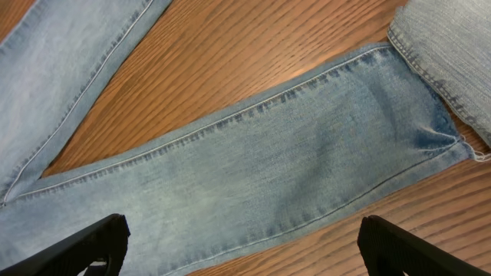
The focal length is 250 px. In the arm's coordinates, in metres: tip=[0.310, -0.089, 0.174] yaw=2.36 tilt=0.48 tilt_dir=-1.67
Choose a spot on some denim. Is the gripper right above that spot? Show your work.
Denim: pixel (270, 169)
Spot straight below the gripper: (296, 159)
Gap right in the image ≈ -0.030 m
Gap up in the image ≈ -0.013 m
Image right, in the arm's axes = (cos(yaw), sin(yaw)) = (cos(2.36), sin(2.36)) = (-0.710, 0.704)
Image up, in the arm's axes = (-sin(yaw), cos(yaw)) = (-0.704, -0.710)
Move = gap right · image right + gap up · image up = -0.030 · (-0.710, 0.704) + (-0.013) · (-0.704, -0.710) = (0.030, -0.012) m
New position = tip + move = (0.310, -0.089) + (0.030, -0.012) = (0.340, -0.101) m
Distance to move = √(0.030² + (-0.012)²) = 0.032 m
Lined up (within 0.02 m)? 0.032 ≥ 0.02, so no
